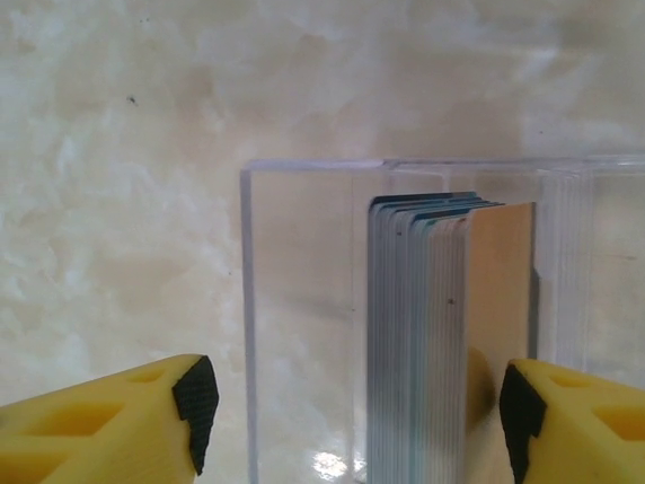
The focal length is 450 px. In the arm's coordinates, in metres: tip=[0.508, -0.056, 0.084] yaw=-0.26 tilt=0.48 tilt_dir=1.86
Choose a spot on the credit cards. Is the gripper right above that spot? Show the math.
Credit cards: at (423, 326)
Going straight down, the gripper lands at: (361, 372)
Error right in the image ≈ 0.013 m
Error up in the image ≈ 0.012 m
Image right, in the arm's axes = (cos(yaw), sin(yaw)) = (cos(-0.26), sin(-0.26)) = (0.966, -0.257)
Image up, in the arm's axes = (-sin(yaw), cos(yaw)) = (0.257, 0.966)
Move = error right × image right + error up × image up = 0.013 × (0.966, -0.257) + 0.012 × (0.257, 0.966) = (0.016, 0.008) m
Goal = tip + move = (0.508, -0.056) + (0.016, 0.008) = (0.524, -0.048) m
Distance to move = √(0.016² + 0.008²) = 0.018 m
Lined up (within 0.02 m)? 0.018 < 0.02, so yes
